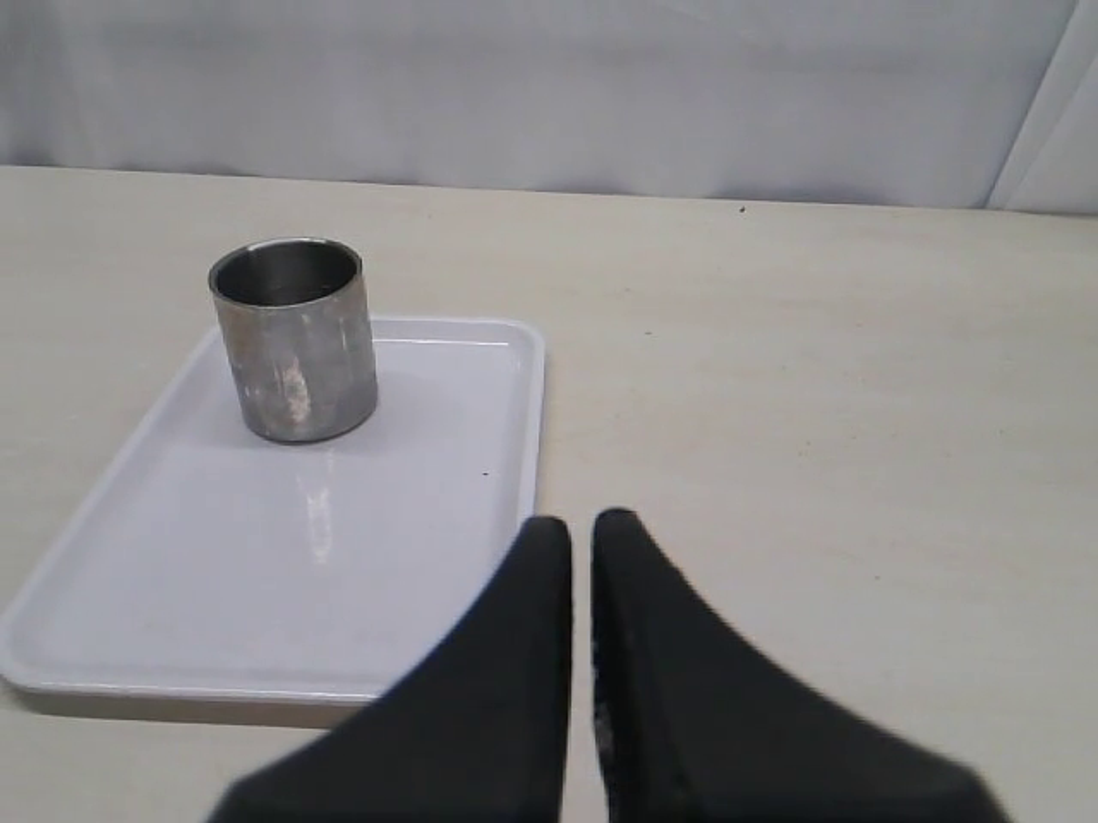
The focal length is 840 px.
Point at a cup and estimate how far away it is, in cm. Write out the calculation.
Location: (321, 355)
Endpoints: (280, 238), (309, 440)
Size in the image = sqrt((309 - 280)^2 + (440 - 238)^2) = 204 px
Physical size: about 10.6 cm
Depth = focal length * physical size / size in the image = 840 * 10.6 / 204 = 43.6 cm
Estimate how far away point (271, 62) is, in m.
0.68
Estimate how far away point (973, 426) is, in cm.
46.5
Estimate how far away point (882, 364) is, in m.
0.51
